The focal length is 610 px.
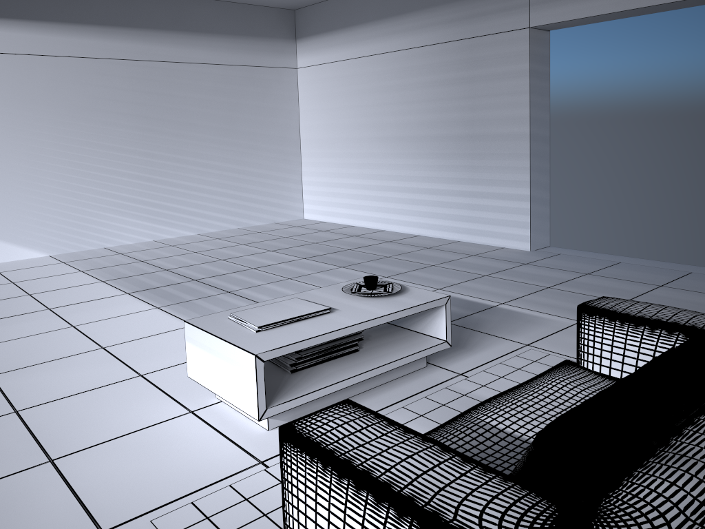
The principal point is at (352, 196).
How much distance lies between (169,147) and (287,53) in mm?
2274

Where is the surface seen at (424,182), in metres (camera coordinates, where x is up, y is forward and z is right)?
(0.18, 7.19, 0.85)

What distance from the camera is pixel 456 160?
6783 millimetres

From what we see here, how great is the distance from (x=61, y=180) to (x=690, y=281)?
20.9ft

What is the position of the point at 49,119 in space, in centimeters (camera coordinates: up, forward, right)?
(86, 675, -337)

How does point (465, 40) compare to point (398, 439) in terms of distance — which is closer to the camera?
point (398, 439)

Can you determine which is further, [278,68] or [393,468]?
[278,68]

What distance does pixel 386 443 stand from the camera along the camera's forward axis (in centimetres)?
140

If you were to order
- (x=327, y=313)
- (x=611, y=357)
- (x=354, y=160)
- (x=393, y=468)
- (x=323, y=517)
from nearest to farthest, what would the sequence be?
1. (x=393, y=468)
2. (x=323, y=517)
3. (x=611, y=357)
4. (x=327, y=313)
5. (x=354, y=160)

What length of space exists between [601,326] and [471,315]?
1.81 meters

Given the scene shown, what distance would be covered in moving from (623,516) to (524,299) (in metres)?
3.45

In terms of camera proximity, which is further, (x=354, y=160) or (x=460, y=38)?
(x=354, y=160)

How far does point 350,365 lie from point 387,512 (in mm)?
1725

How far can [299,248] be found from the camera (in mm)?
6763

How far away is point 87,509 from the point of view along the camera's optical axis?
82.6 inches

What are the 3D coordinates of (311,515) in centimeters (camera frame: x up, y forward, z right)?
(-74, 142, -10)

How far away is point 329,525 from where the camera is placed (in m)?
1.37

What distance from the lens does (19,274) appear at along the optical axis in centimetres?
591

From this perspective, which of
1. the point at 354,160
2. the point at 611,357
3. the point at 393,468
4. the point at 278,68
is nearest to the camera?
the point at 393,468

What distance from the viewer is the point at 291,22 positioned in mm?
8774

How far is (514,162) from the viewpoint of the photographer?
6.21 m

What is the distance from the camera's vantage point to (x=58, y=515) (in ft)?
6.78

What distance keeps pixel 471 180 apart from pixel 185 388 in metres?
4.32
